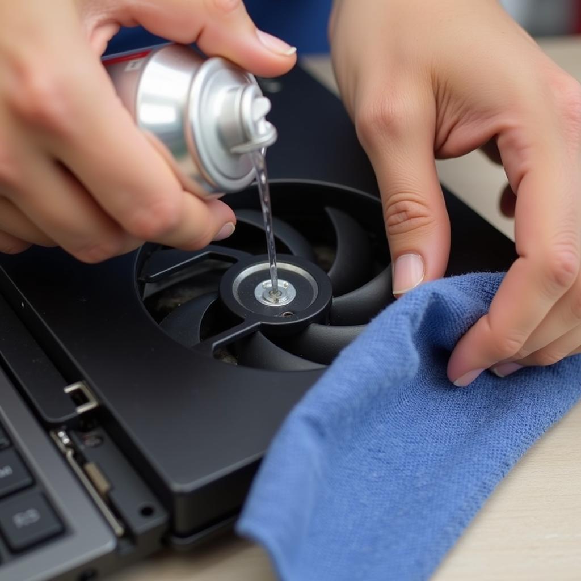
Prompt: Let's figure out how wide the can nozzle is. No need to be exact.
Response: 2 centimeters.

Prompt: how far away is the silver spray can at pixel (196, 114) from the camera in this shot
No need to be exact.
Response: 36 centimeters.

